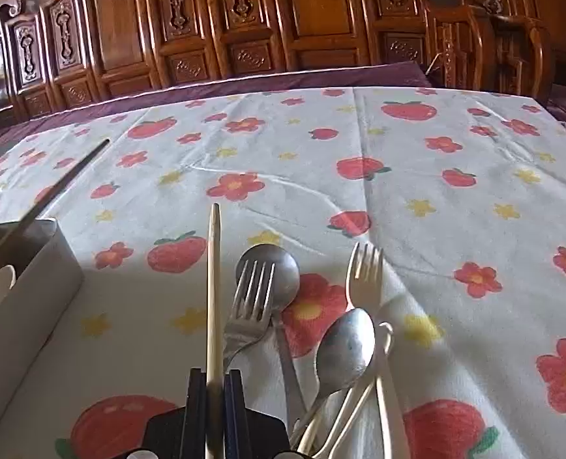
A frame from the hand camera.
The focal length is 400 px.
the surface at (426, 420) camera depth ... 17.9 cm
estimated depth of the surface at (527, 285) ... 24.5 cm
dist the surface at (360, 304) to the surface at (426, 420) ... 8.4 cm
